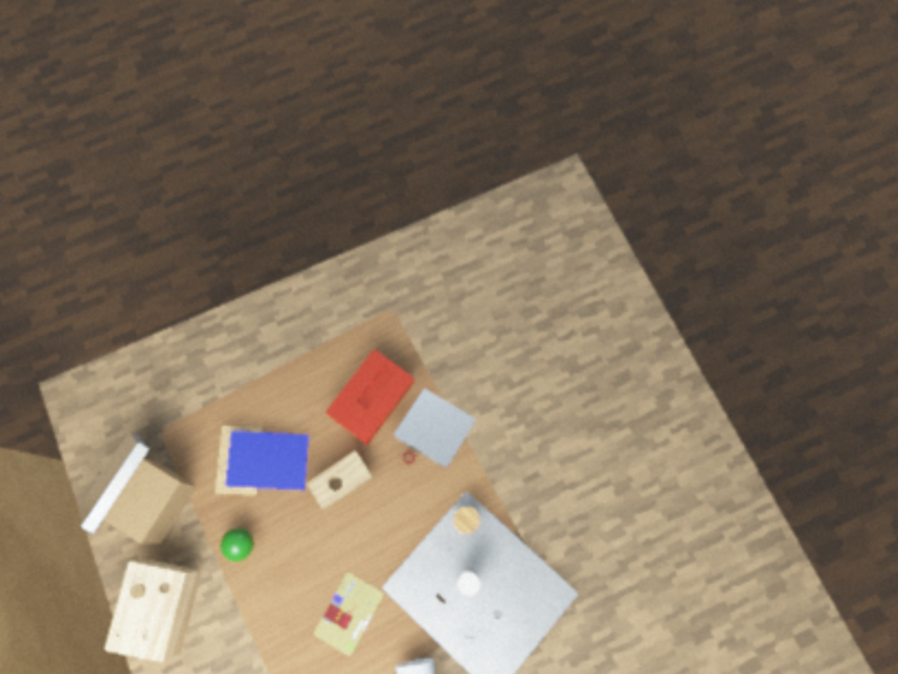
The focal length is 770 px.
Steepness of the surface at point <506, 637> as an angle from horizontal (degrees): 0
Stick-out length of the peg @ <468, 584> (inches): 2.4
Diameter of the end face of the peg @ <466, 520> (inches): 1.3
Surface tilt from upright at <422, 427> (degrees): 72
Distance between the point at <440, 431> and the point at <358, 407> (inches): 4.5
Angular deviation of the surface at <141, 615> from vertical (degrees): 89
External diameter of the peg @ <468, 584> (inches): 1.0
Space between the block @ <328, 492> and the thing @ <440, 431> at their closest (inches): 2.1
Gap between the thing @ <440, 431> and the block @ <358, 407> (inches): 0.6
